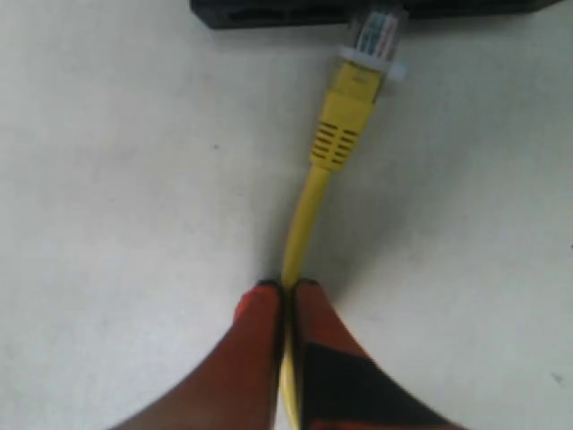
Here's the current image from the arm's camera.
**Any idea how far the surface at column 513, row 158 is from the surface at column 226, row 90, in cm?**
Approximately 8 cm.

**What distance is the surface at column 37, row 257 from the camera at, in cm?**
Roughly 13 cm from the viewpoint.

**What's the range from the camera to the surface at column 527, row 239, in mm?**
Roughly 123 mm from the viewpoint.

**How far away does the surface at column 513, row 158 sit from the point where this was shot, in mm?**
119 mm or so.

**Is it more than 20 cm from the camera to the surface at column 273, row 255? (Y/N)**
N

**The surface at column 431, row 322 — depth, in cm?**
It's roughly 13 cm from the lens.

